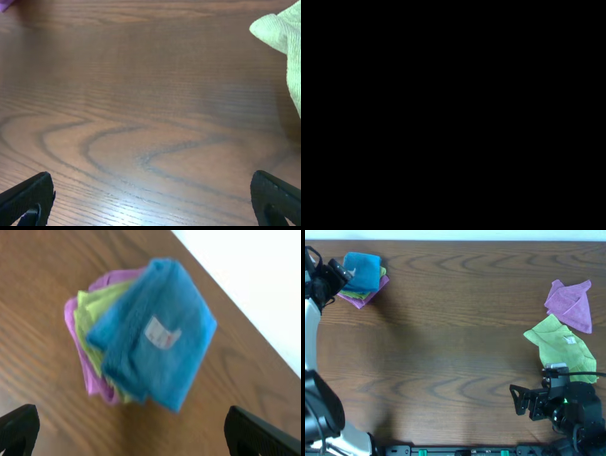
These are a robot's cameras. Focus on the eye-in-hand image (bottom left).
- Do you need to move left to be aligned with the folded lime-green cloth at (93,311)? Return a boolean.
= true
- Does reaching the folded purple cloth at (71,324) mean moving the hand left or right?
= left
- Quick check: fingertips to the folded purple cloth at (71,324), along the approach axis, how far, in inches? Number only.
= 6.4
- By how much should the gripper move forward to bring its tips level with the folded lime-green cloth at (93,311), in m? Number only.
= 0.143
